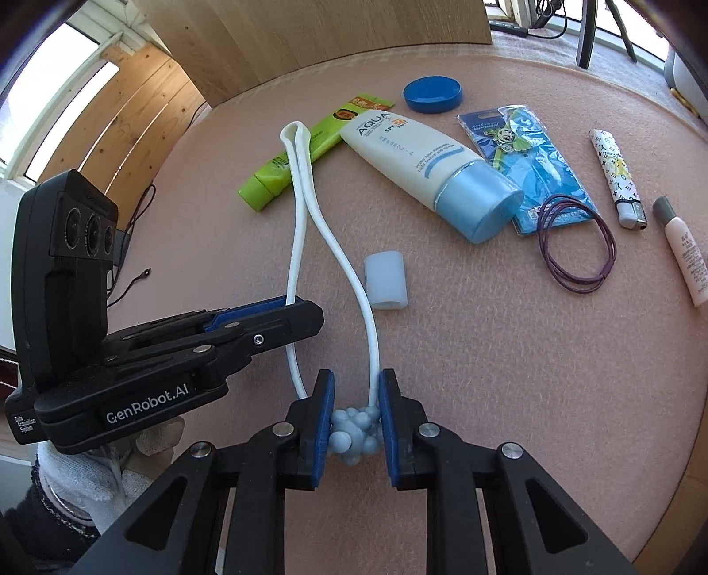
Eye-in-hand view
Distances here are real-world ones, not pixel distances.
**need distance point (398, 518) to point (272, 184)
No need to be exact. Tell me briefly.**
approx 24 cm

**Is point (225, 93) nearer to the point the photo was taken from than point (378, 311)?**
No.

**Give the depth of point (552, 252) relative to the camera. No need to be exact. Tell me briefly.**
Depth: 12 cm.

